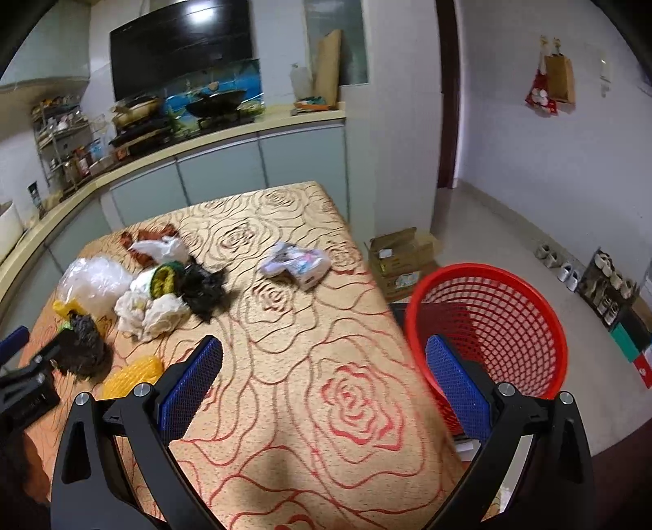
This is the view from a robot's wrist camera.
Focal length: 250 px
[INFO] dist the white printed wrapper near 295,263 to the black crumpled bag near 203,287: 10.0 cm
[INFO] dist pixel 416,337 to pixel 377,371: 5.1 cm
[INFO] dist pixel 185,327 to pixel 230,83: 148.8 cm
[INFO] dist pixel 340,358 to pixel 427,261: 94.8 cm
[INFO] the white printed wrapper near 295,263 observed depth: 25.2 cm
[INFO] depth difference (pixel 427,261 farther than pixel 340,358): 83.3 cm
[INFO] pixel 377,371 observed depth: 19.0 cm
